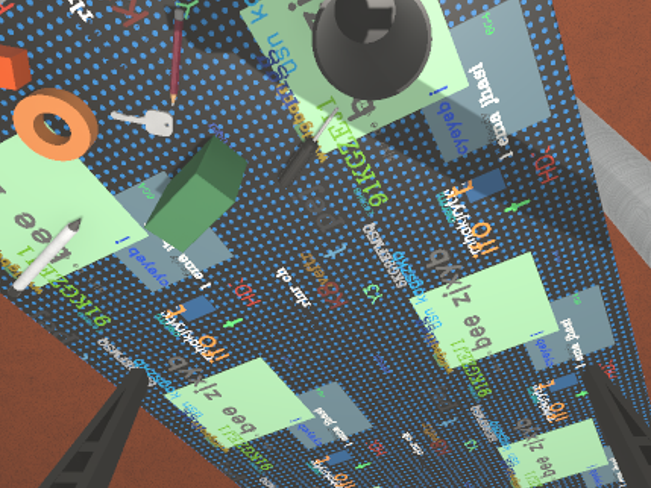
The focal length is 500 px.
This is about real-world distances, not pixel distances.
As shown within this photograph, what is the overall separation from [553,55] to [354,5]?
19.1cm

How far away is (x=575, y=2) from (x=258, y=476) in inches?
42.21

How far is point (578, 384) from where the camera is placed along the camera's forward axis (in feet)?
2.39

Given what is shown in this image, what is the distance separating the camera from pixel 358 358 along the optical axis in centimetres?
69.6

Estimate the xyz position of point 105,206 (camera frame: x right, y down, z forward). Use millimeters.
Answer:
(-230, -40, 559)

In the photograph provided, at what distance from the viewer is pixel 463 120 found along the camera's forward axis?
49.1 cm

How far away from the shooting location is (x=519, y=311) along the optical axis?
2.106 feet

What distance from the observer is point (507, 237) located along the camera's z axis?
573mm

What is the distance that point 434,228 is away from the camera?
56.7 centimetres

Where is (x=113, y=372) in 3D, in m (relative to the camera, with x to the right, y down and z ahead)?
(-0.281, 0.171, 0.712)

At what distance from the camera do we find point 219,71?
470mm

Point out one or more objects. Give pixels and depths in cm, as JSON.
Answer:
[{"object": "cup", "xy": [371, 37], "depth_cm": 44.3}, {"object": "box", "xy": [198, 194], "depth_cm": 45.3}, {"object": "pencil", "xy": [176, 53], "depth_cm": 45.5}, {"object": "key", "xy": [150, 122], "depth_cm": 49.7}, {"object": "screwdriver", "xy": [302, 156], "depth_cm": 50.2}]

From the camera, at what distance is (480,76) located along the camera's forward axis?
1.523ft
